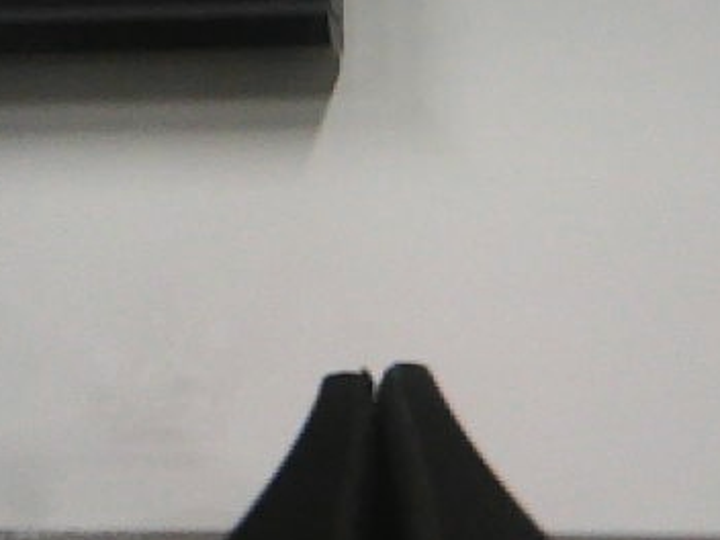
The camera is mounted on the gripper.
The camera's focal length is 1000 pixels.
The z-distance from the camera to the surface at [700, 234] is 62.7 cm.
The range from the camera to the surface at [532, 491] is 64.9 cm.
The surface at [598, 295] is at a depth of 63.4 cm.
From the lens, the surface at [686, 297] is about 63.2 cm away.
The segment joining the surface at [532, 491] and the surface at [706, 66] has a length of 28.7 cm.
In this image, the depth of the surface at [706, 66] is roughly 61.7 cm.
